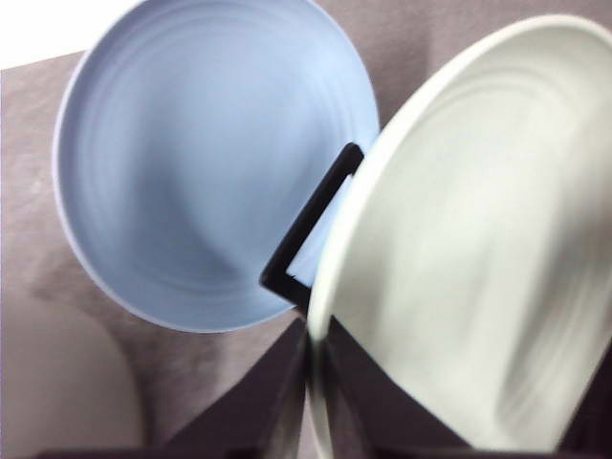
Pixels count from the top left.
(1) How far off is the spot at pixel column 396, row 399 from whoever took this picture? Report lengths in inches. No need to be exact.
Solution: 3 in, roughly.
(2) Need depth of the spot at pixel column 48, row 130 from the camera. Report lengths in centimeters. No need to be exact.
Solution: 53 cm from the camera.
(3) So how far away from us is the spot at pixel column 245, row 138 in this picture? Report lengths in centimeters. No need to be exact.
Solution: I'd say 26 cm.
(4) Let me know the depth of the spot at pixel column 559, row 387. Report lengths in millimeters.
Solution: It's about 187 mm away.
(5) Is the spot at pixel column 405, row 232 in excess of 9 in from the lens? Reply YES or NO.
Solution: NO
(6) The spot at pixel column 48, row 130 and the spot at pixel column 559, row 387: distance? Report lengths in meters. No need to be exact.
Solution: Close to 0.58 m.
